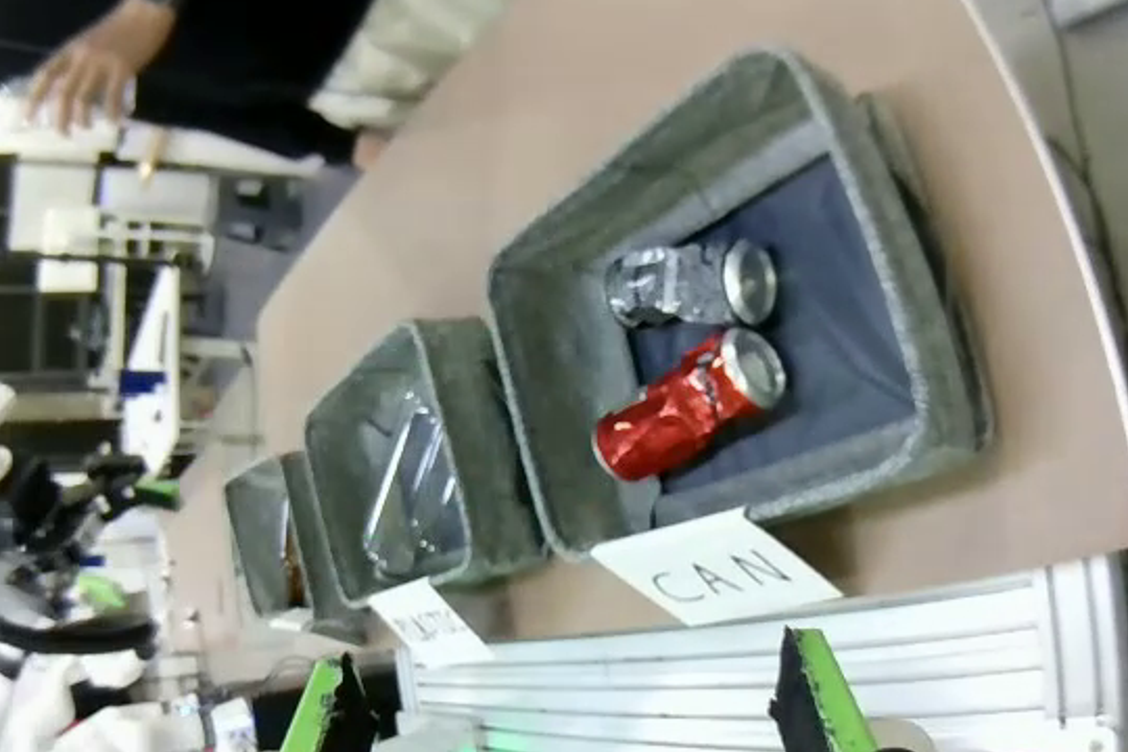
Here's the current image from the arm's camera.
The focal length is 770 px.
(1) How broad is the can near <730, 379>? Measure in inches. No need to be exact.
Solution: It's about 2 inches across.
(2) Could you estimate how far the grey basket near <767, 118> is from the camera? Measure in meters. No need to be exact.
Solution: Estimated at 0.39 meters.
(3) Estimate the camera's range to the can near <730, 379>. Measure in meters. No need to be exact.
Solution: It's about 0.42 meters away.
